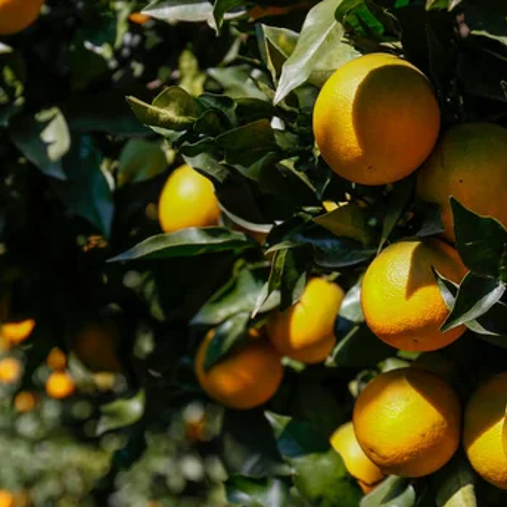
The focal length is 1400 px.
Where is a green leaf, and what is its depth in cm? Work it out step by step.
Pixel: (187, 243)
Opposite edges: (111, 258), (254, 242)
Apparent size = √((254 − 111)² + (258 − 242)²) = 144 px
True size ≈ 9.9 cm
Distance = focal length × true size ÷ apparent size = 1400 × 9.9 ÷ 144 = 96.2 cm
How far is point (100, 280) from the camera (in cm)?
121.9
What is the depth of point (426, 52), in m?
0.851
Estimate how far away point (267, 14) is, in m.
0.975
